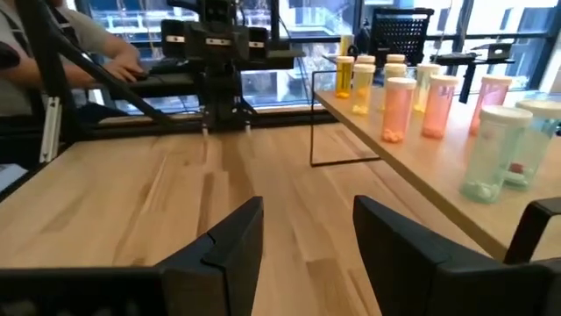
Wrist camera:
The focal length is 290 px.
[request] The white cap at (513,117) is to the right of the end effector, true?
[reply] Yes
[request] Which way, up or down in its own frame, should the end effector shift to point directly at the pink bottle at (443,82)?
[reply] Up
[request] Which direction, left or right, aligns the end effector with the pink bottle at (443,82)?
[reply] Right
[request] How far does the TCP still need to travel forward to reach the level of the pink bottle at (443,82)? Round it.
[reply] 19 centimetres
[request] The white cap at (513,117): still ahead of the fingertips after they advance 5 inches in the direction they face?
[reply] No
